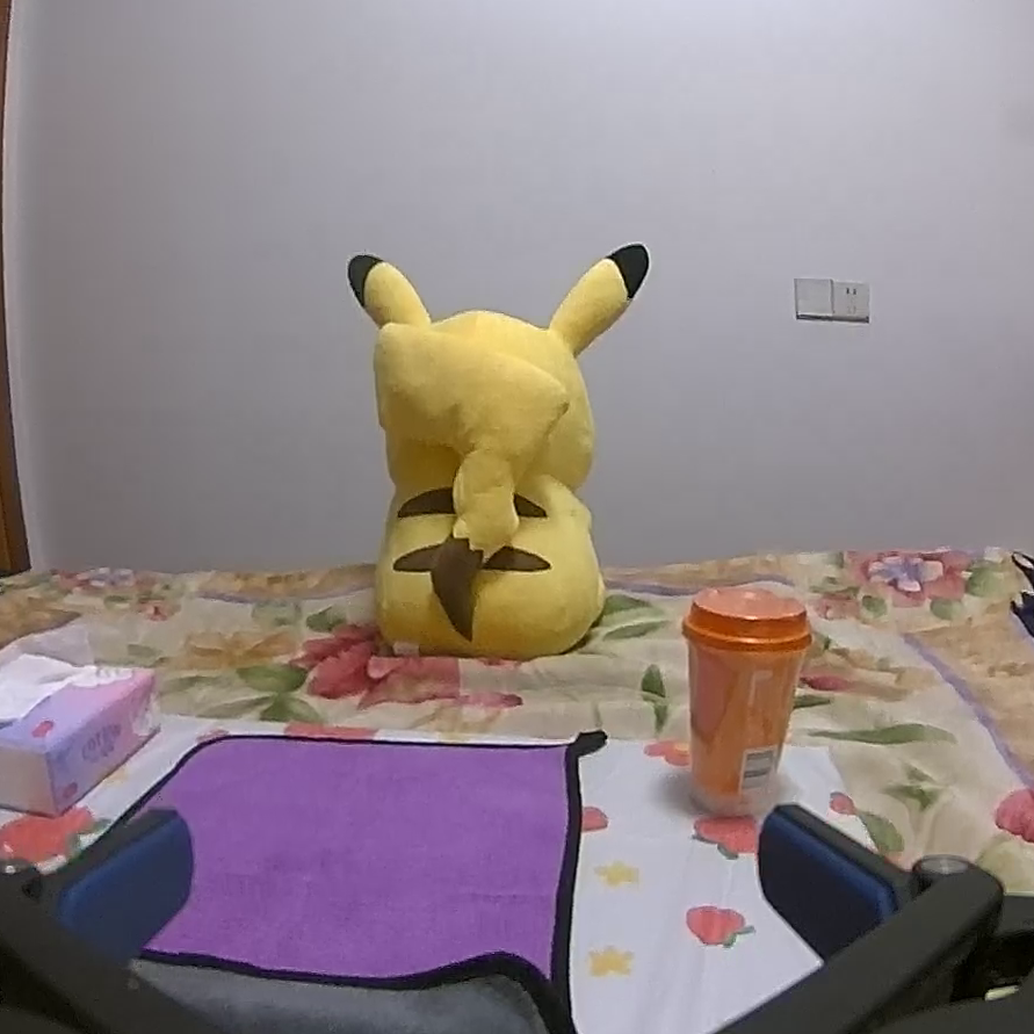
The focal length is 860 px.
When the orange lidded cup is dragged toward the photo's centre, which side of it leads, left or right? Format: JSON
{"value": "left"}
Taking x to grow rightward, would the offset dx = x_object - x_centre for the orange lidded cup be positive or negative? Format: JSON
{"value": "positive"}
